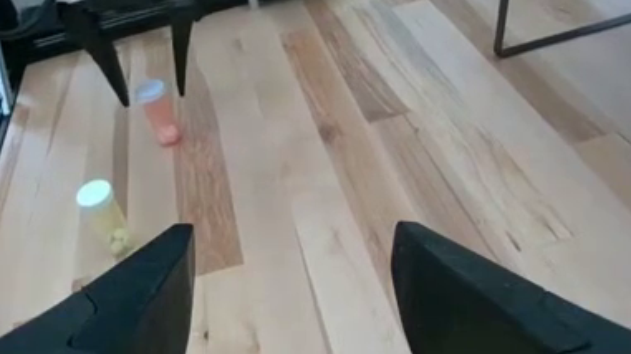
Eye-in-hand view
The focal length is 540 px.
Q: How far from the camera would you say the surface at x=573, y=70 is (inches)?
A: about 19.9 inches
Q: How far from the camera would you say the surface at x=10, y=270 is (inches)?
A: about 16.5 inches
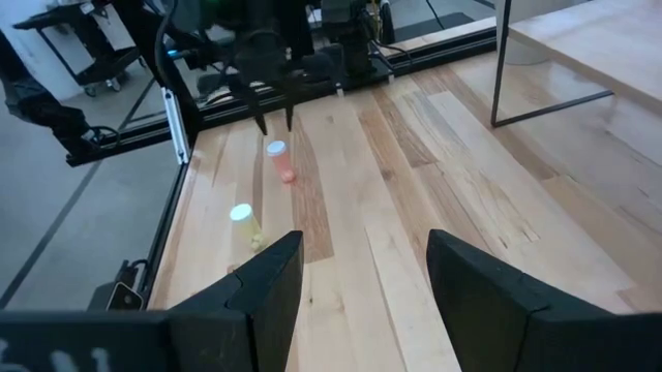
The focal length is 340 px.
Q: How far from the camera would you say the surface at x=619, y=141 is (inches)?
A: about 17.0 inches
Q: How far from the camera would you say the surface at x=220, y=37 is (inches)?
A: about 41.1 inches
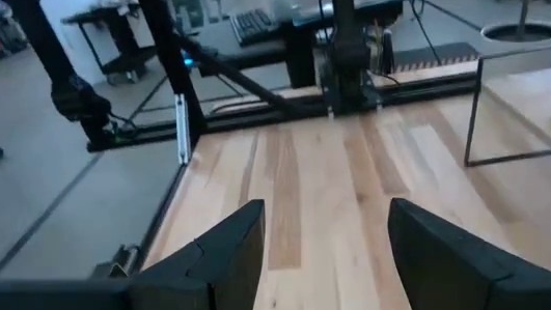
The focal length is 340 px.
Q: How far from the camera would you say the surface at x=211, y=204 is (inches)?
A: about 23.4 inches
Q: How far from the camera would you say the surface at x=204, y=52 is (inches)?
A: about 29.5 inches
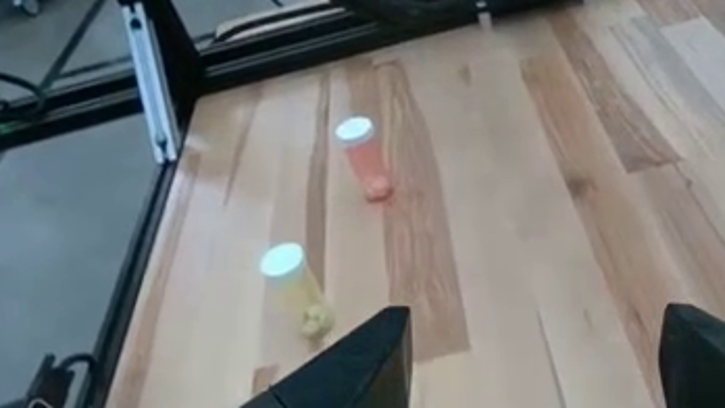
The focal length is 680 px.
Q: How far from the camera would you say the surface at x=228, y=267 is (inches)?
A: about 20.6 inches
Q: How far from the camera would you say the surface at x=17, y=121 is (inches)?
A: about 32.1 inches
